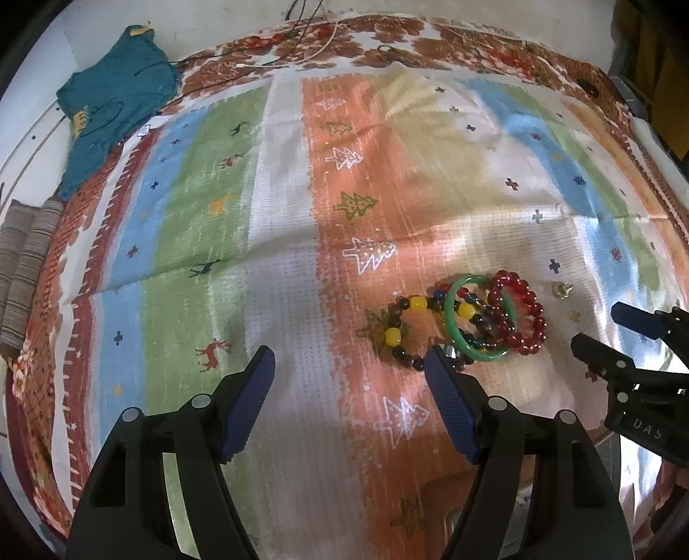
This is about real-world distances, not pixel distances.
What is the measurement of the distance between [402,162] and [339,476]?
305mm

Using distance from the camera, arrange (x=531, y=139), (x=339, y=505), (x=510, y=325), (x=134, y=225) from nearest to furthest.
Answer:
(x=339, y=505) < (x=510, y=325) < (x=134, y=225) < (x=531, y=139)

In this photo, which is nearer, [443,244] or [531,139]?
[443,244]

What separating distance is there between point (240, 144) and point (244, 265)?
204mm

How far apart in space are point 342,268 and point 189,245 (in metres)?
0.165

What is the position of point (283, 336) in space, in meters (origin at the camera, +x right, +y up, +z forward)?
(-0.050, -0.040, 0.195)

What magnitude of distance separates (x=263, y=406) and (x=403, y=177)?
254 millimetres

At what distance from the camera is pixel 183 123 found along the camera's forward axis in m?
0.364

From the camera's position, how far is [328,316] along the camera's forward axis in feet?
0.663

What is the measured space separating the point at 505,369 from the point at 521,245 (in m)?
0.126

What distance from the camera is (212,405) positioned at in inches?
2.88

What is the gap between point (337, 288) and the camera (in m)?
0.211

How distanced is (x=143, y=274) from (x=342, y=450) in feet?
0.864

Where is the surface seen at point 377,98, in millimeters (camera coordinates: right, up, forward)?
(44, 292, 340)

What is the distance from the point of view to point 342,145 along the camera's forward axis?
0.947 ft

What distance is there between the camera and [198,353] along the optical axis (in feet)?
0.627

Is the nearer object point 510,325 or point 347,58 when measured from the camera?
point 510,325

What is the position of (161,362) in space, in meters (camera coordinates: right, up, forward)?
(-0.170, -0.071, 0.188)

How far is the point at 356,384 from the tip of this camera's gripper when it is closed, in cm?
6.1

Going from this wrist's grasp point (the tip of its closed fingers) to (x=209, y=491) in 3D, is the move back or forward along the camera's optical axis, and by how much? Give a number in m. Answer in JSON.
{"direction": "back", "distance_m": 0.089}

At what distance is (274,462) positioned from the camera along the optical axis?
15.2cm

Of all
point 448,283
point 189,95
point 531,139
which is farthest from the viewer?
point 189,95

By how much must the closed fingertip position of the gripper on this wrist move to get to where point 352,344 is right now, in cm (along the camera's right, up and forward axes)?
(0.3, -1.0, 6.3)

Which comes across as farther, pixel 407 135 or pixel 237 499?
pixel 407 135

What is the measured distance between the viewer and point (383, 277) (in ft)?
0.705

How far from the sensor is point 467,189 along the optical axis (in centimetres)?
25.0

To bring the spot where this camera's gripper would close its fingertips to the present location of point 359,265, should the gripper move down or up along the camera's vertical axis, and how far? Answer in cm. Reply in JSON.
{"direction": "up", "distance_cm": 5.0}
